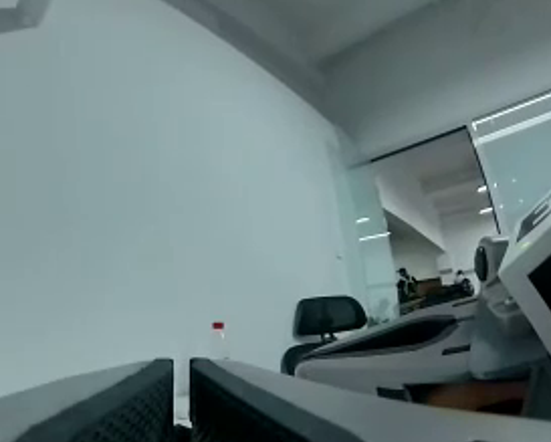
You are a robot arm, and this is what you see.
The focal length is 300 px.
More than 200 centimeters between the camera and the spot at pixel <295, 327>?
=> no
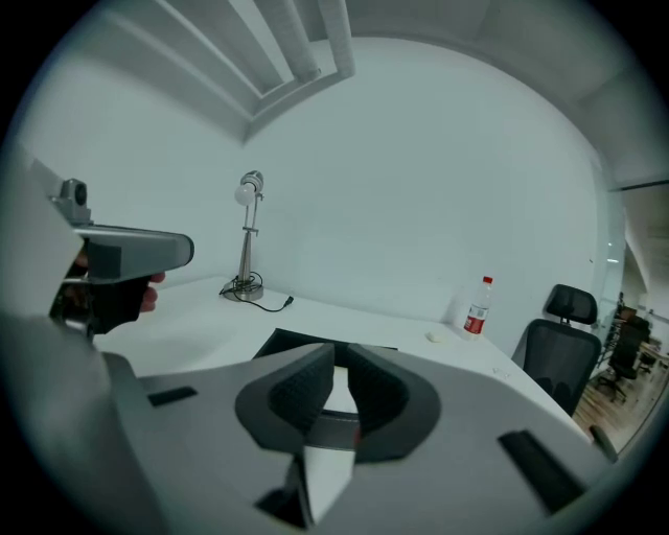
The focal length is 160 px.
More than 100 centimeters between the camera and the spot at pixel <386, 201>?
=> no
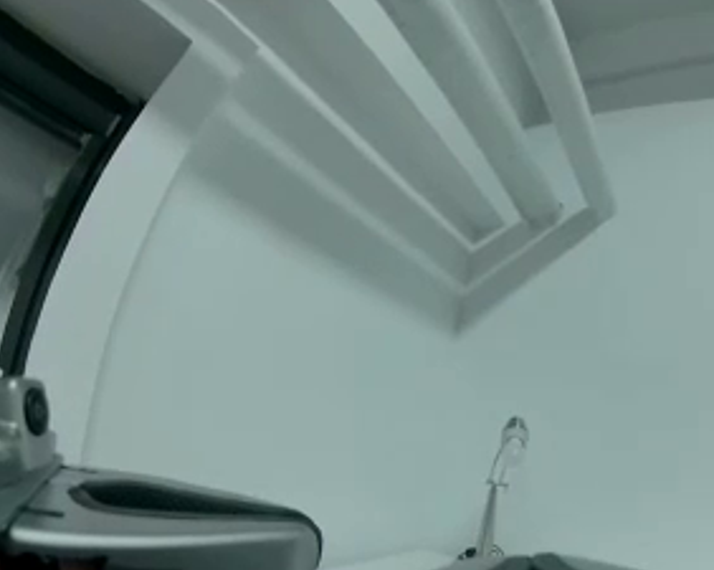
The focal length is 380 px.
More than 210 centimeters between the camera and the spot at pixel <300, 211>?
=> no
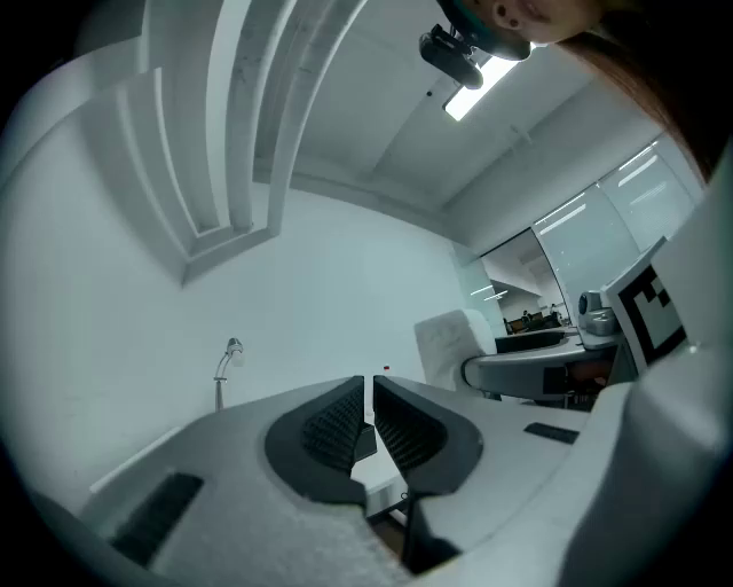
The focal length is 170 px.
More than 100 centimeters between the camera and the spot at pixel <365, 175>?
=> yes
